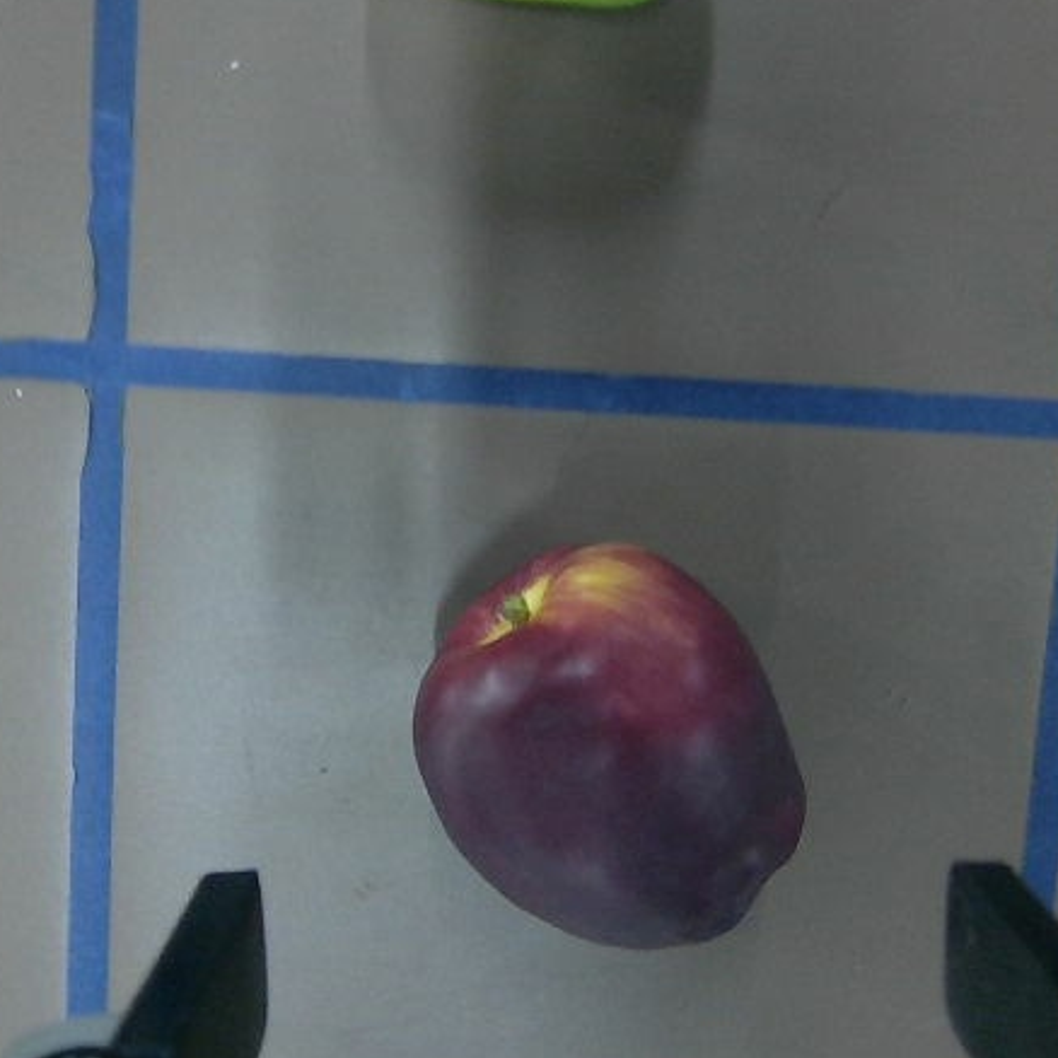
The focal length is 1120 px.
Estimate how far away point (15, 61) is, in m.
0.251
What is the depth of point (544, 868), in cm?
22.2
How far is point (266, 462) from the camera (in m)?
0.263
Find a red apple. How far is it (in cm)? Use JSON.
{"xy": [605, 750], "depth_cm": 21.8}
